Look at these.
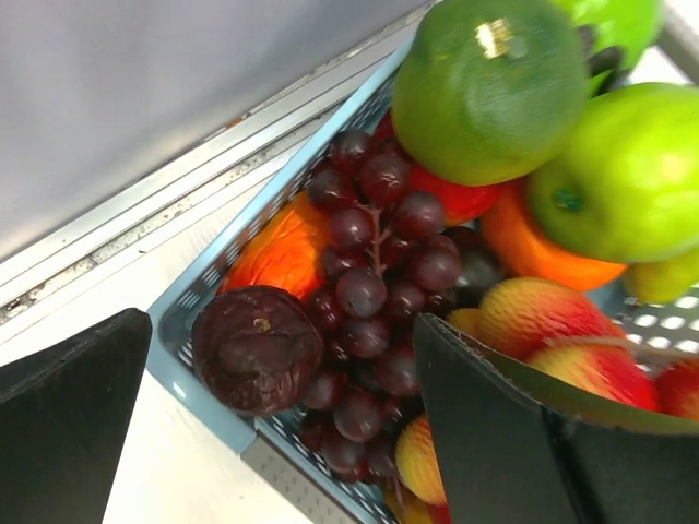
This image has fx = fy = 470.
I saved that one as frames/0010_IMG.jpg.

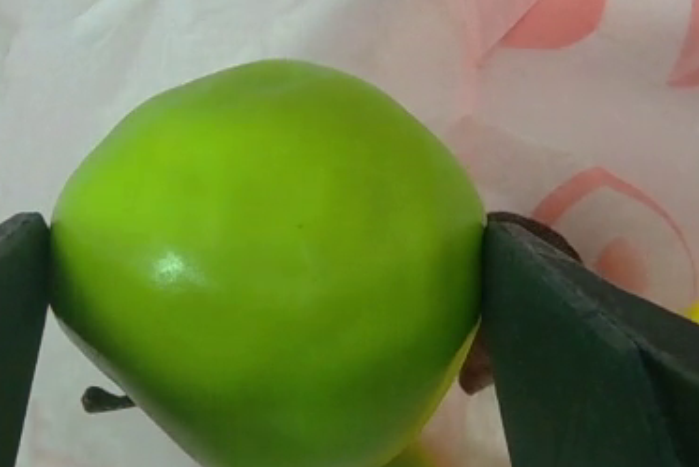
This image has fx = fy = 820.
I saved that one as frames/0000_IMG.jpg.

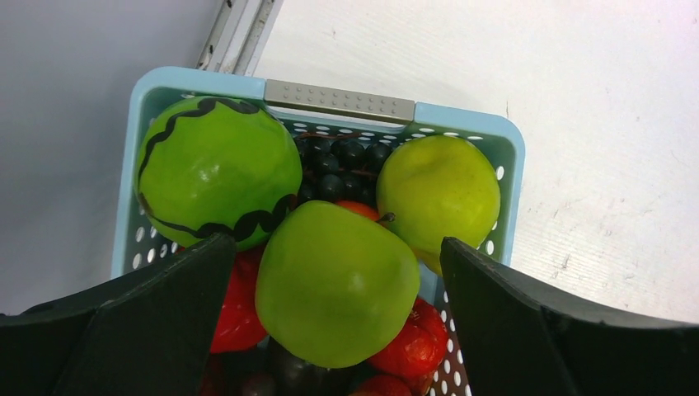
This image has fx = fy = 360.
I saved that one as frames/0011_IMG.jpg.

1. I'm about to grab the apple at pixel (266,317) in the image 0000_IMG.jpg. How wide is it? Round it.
Approximately 7 centimetres
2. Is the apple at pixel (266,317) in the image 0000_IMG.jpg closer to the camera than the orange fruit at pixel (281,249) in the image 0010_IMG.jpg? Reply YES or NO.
YES
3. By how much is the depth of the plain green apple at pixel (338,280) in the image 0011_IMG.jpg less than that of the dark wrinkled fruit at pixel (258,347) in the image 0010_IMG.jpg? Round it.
3 centimetres
